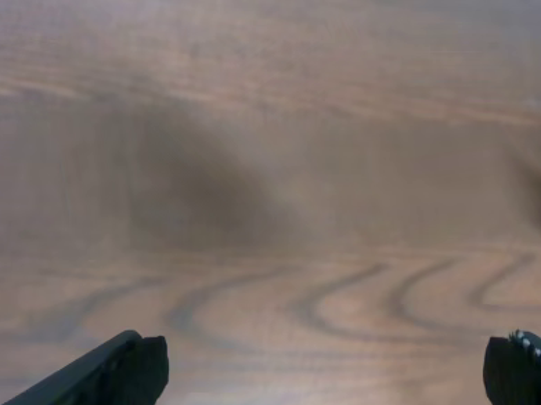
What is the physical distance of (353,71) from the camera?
54.8 centimetres

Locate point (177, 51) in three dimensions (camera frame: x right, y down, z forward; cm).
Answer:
(-9.9, -16.5, 50.5)

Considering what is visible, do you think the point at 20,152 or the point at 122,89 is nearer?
the point at 20,152

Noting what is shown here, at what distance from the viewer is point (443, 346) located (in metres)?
0.432

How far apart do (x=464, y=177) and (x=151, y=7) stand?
0.412 metres

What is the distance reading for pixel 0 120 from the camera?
43.6cm

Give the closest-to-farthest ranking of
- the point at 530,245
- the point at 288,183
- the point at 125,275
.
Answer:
the point at 125,275 → the point at 288,183 → the point at 530,245

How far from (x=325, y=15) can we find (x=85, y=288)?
1.397 feet

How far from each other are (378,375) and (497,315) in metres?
0.156

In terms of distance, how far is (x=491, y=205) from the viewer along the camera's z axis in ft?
1.680

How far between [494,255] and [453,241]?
5.4 centimetres

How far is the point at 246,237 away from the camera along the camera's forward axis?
1.439 feet

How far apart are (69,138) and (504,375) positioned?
1.431 ft

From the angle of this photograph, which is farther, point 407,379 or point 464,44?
point 464,44

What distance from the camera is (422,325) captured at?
43.7 centimetres

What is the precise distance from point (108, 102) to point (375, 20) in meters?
0.358

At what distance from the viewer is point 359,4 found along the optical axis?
23.53 inches

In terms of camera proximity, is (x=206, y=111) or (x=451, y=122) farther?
(x=451, y=122)

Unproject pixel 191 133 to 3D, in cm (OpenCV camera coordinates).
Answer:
(-7.8, -7.0, 46.9)

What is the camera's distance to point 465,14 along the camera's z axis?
0.640 metres

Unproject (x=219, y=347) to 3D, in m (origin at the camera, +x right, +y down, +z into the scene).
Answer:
(-0.043, 0.125, 0.394)

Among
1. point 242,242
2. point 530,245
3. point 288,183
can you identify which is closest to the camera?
point 242,242

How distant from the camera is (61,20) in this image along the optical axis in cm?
49.1
